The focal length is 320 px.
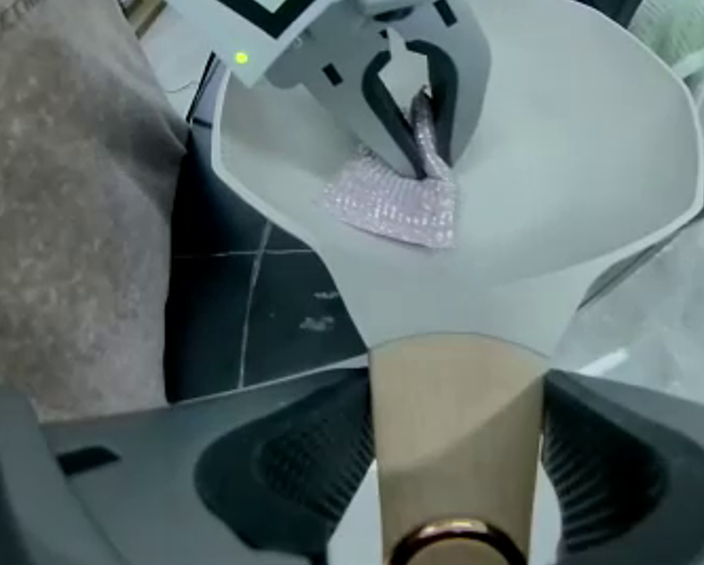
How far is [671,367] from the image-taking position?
27.17 inches

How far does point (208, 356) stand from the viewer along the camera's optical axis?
23.0 cm

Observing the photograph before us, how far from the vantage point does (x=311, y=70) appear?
0.460 feet

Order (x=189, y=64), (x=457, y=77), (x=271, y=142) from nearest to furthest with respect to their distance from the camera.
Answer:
(x=457, y=77)
(x=271, y=142)
(x=189, y=64)

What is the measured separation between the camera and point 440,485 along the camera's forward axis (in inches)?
3.24

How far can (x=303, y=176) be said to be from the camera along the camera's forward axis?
0.595ft

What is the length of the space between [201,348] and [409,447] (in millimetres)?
190

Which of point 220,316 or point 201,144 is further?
point 201,144

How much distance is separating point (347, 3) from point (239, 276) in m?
0.192

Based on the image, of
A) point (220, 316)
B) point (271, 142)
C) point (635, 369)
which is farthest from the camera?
point (635, 369)

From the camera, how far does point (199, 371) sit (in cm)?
22.8

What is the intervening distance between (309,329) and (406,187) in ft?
0.362

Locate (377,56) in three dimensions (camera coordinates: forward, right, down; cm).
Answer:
(13.3, 0.6, -10.9)

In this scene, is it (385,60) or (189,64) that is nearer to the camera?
(385,60)

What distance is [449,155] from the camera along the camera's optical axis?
17.9cm

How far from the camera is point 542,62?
0.635ft

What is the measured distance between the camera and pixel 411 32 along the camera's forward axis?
0.118 m

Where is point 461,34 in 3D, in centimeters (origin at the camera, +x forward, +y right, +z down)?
(11.5, 4.4, -11.7)

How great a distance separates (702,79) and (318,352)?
3.341ft

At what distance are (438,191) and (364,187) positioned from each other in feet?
0.152

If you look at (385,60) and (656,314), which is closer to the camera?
(385,60)

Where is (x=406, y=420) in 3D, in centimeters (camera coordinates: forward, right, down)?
(8.6, 1.3, 3.8)

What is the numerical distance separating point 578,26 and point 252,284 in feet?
1.086
